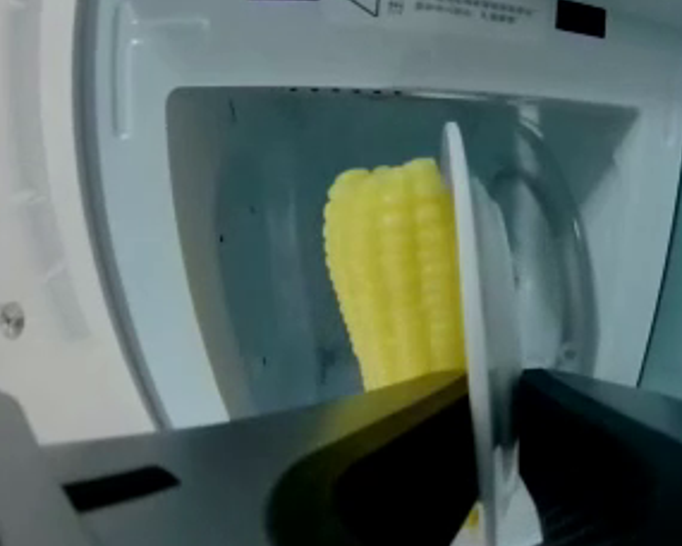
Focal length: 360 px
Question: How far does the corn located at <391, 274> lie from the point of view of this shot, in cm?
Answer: ~10.7 cm

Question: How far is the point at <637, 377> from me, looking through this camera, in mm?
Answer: ~152 mm

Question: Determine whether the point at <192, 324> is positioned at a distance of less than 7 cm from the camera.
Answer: No

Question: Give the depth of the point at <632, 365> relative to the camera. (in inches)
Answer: ~5.9 in

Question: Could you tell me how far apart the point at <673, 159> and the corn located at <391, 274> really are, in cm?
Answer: ~12.8 cm

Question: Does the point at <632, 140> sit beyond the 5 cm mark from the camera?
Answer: Yes

